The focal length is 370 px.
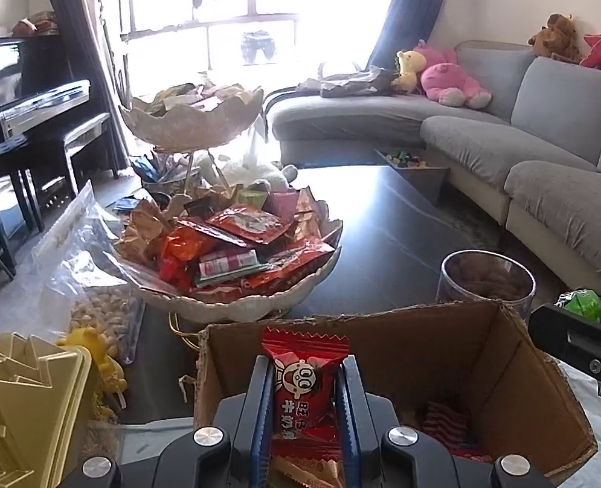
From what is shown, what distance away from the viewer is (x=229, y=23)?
338.4 cm

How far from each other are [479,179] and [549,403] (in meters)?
1.324

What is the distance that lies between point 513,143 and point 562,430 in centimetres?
138.9

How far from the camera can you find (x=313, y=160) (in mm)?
1814

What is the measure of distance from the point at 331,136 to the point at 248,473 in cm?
181.1

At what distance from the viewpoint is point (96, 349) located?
1.130ft

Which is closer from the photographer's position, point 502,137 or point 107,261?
point 107,261

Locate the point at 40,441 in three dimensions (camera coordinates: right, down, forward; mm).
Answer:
(-189, 137, 190)

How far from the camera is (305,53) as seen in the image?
3.620 meters

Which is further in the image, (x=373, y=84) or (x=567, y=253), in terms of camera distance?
(x=373, y=84)

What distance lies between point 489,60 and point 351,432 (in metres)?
2.561

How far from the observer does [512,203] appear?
3.780 feet

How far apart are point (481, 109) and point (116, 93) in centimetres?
235.0

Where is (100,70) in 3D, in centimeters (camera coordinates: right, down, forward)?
(-129.5, -115.8, 198.6)

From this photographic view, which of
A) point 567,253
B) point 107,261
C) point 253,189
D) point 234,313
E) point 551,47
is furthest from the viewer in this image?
point 551,47

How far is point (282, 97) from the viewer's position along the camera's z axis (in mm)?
2083

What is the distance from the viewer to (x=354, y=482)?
0.069m

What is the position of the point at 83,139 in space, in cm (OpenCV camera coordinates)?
(-119.3, -59.8, 174.4)

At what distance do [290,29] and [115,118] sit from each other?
7.428 feet

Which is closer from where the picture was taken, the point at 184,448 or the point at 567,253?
the point at 184,448

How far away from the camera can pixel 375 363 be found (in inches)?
10.91

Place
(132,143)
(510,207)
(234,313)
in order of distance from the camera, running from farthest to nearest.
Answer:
1. (132,143)
2. (510,207)
3. (234,313)

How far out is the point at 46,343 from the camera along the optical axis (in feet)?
0.839
